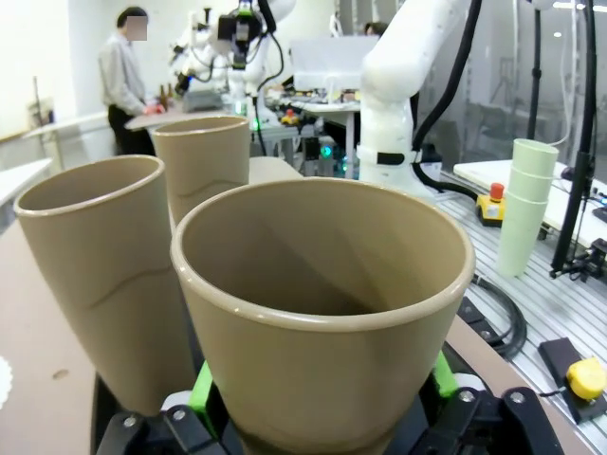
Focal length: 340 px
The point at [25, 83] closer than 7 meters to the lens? Yes.
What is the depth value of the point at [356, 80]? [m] The point at [356, 80] sits about 1.99 meters away.
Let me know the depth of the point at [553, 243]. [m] About 0.69 meters.
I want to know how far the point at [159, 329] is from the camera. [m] 0.18 meters or so.
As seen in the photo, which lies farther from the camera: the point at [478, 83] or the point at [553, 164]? That's the point at [478, 83].
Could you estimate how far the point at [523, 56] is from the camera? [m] The camera is 2.19 meters from the point at [523, 56].
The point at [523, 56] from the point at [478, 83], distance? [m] Estimated: 0.61 meters.
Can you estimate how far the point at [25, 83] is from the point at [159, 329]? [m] I get 4.92 meters.
